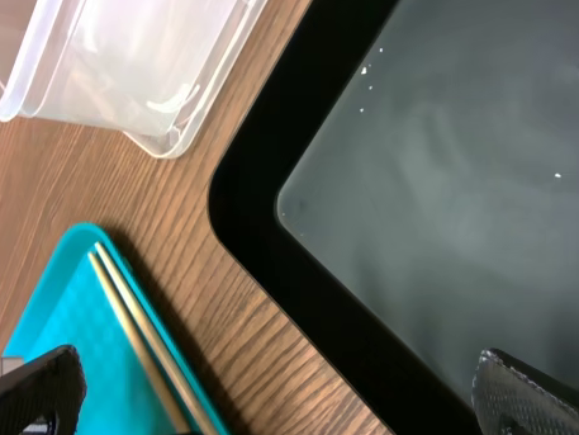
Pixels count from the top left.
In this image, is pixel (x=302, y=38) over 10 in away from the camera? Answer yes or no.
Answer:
no
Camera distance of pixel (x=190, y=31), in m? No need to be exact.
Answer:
0.22 m
